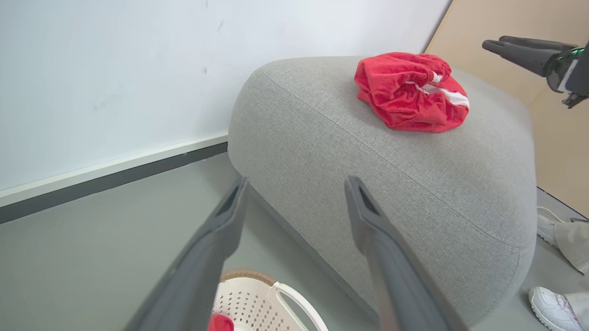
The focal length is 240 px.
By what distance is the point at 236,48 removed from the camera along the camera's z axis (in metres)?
0.540

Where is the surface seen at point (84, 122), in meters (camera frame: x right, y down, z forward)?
(-0.371, -0.077, 0.410)

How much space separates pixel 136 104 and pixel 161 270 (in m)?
0.321

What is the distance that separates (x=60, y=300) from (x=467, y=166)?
0.654 m

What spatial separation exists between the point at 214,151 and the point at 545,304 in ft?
3.191

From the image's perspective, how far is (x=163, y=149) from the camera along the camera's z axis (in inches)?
21.78

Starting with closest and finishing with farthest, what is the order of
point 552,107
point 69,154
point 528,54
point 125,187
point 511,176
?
1. point 528,54
2. point 511,176
3. point 69,154
4. point 125,187
5. point 552,107

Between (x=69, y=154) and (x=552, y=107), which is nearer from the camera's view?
(x=69, y=154)

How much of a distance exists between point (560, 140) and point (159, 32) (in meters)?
1.684

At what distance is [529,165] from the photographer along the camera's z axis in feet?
1.393

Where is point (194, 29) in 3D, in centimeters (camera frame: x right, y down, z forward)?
(-18.8, -25.9, 45.4)

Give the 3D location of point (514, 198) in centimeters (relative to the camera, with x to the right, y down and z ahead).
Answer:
(30.5, 4.5, 30.7)

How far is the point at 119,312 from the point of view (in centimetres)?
35.9

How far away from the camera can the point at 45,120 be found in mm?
366

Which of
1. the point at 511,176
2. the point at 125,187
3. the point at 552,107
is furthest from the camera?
the point at 552,107

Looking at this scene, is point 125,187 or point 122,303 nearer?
point 122,303

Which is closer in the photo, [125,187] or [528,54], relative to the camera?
[528,54]

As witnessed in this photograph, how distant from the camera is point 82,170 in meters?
0.449

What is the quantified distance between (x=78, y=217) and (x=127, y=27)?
1.206ft

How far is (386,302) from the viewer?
2.61 inches

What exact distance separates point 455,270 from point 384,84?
26.2 cm

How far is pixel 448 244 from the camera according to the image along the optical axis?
28.5cm

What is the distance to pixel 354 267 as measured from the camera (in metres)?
0.374
